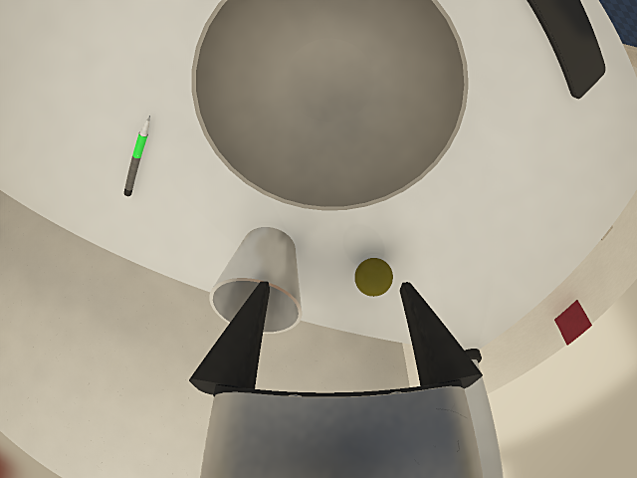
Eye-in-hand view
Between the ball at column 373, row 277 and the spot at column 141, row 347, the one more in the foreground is the ball at column 373, row 277.
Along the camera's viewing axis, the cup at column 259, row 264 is 19 centimeters out.
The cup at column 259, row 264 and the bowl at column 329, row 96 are 14 centimeters apart.
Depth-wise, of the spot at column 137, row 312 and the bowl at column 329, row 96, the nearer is the bowl at column 329, row 96.
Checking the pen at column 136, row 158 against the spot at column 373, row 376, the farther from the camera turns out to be the spot at column 373, row 376.
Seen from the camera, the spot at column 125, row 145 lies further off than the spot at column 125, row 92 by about 3 centimeters.
